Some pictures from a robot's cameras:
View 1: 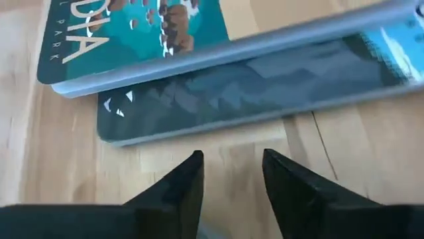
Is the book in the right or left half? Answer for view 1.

right

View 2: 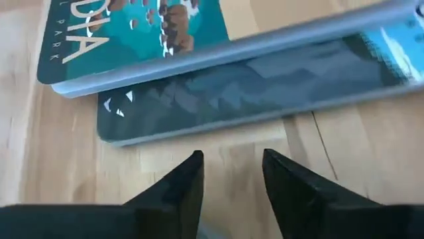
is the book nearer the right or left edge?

right

